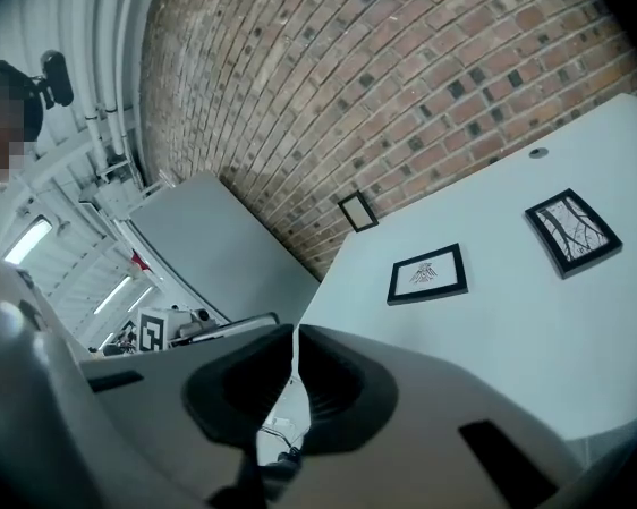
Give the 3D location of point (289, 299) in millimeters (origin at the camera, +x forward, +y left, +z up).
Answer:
(912, 155, -249)

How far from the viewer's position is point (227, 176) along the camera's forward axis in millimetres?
865

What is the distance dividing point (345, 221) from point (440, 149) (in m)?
0.462

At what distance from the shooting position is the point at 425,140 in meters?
0.417

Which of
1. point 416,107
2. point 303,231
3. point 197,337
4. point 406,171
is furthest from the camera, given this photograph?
point 303,231

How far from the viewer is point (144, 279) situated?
312.3 cm

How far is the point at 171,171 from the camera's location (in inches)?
42.85

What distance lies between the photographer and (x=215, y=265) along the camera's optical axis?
0.705 m

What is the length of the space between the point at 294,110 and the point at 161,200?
718 millimetres

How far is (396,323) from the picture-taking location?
1.001ft

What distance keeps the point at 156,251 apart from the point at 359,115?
93.0cm

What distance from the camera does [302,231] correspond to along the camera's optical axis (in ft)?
3.061

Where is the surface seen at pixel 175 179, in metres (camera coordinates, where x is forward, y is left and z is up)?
(1.143, 1.278, 0.668)

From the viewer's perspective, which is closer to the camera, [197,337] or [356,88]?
[197,337]

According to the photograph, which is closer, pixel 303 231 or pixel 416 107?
pixel 416 107

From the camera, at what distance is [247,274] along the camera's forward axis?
2.615 ft

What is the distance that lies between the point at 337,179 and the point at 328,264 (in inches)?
21.05

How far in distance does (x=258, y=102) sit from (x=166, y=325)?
2.537 ft

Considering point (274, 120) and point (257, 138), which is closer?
point (274, 120)

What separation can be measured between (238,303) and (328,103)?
877mm

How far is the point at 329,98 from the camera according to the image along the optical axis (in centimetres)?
43.0

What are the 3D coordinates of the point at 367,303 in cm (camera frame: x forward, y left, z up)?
(40.0, -11.8, -11.6)

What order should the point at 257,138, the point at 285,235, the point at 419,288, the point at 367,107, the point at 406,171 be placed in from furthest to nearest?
the point at 285,235 > the point at 257,138 > the point at 406,171 > the point at 367,107 > the point at 419,288
